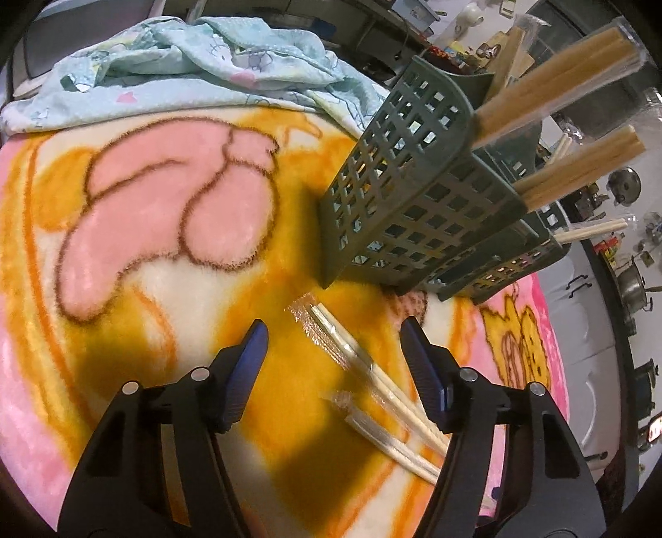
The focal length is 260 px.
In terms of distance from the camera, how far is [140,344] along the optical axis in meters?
0.086

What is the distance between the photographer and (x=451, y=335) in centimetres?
18.2

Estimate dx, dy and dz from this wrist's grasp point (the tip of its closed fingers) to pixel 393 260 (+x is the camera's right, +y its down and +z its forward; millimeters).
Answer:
(36, -37, 10)

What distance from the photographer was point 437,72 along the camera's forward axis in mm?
80

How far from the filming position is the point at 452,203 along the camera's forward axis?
0.321 feet

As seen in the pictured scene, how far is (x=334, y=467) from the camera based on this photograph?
0.098 m

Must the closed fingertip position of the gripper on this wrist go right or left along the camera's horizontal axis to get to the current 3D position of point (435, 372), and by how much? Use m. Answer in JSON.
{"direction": "right", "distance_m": 0.036}

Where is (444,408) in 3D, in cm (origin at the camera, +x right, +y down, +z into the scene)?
(3.5, 4.4, 6.3)

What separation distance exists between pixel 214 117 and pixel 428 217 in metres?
0.187

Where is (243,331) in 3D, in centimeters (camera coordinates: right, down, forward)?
(-4.1, 3.2, 11.4)

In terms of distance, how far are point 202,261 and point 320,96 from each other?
0.226 meters

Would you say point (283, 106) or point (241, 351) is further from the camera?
point (283, 106)

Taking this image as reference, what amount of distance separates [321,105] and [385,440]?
30.2cm

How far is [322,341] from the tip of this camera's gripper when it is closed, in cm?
0.7

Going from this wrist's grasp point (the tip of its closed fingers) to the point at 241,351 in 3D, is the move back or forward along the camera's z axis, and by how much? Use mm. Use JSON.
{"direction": "back", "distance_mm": 41}

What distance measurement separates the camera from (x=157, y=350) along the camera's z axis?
9.0cm

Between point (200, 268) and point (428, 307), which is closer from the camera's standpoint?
point (200, 268)

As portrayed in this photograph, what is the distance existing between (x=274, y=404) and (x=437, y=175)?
0.118m

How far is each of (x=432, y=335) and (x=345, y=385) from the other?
8.3 centimetres

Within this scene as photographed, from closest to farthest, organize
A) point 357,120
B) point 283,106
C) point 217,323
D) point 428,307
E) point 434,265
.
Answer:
1. point 217,323
2. point 434,265
3. point 428,307
4. point 283,106
5. point 357,120

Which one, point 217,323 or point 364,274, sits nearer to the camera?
point 217,323

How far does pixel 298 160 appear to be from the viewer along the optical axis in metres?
0.192

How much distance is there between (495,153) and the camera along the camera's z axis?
150mm

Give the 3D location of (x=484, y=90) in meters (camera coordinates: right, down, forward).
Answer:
(0.094, -0.105, 0.106)

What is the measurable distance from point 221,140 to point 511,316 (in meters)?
0.357

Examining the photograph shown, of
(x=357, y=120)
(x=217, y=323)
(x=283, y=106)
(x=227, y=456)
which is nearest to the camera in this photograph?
(x=227, y=456)

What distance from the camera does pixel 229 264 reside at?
4.98 inches
